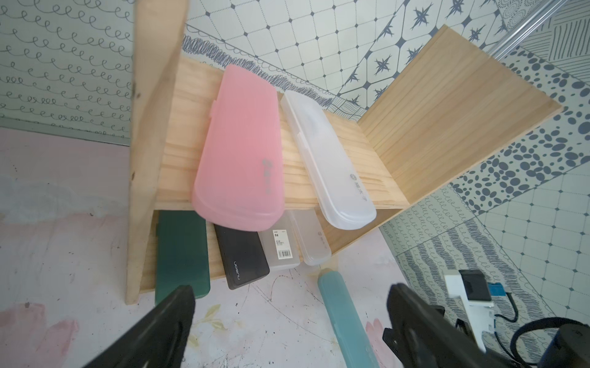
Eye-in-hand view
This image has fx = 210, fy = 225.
How far past the fingertips, in the pointing direction, is the green case at [182, 251]? A rough figure will do.
Answer: Approx. 17 cm.
Is the green case at [182, 251] to your left, gripper-wise?
Answer: Yes.
